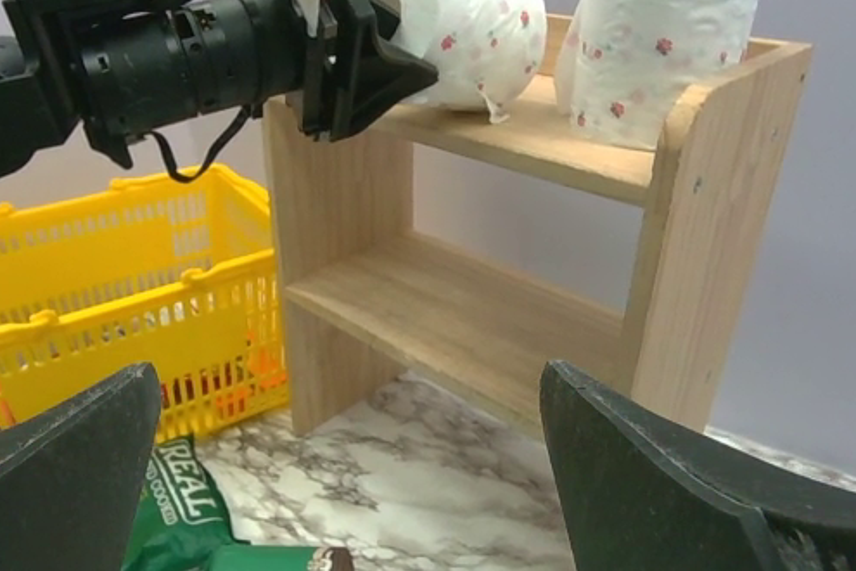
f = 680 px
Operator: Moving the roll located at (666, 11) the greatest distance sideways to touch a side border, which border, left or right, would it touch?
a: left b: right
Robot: a: left
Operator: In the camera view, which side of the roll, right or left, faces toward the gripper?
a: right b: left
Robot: b: left
